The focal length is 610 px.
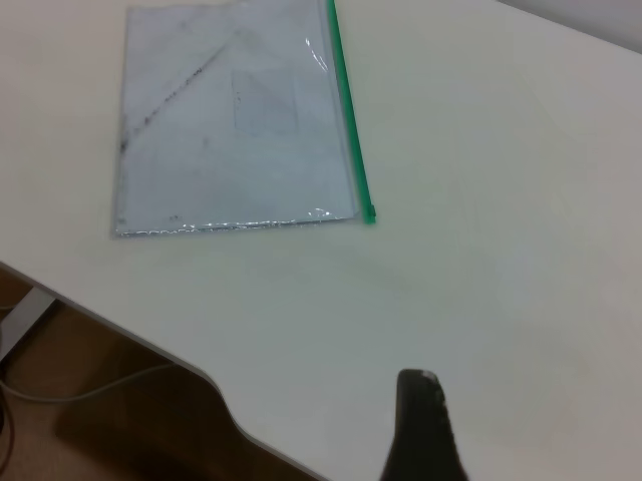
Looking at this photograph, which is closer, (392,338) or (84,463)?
(392,338)

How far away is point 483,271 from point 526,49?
30.8 centimetres

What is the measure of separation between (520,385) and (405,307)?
10.8 cm

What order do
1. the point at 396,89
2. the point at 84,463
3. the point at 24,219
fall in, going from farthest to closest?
1. the point at 84,463
2. the point at 396,89
3. the point at 24,219

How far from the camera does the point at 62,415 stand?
4.099 feet

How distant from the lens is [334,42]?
0.689m

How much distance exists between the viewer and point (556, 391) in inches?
19.11

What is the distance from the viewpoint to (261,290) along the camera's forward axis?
0.520m

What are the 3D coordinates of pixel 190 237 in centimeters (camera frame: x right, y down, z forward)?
(-11.2, -0.7, 54.4)

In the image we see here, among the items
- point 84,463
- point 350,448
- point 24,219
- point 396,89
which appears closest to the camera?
point 350,448

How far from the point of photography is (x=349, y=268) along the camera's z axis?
53.5 cm

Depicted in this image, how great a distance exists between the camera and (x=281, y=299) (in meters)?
0.516

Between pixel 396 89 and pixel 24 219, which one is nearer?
pixel 24 219

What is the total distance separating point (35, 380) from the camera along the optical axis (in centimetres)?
128.7

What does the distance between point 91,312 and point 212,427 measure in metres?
0.806

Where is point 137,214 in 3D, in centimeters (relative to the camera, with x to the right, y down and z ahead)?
(-16.1, -2.8, 55.5)

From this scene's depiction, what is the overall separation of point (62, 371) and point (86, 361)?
5.1 centimetres

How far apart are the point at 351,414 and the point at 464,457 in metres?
0.088

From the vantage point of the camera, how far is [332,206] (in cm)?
56.9

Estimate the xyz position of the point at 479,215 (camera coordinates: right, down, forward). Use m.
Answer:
(0.154, -0.028, 0.572)

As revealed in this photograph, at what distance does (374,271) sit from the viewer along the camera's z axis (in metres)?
0.535

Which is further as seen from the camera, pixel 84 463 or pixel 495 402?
pixel 84 463

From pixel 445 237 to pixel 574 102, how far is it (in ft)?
0.780
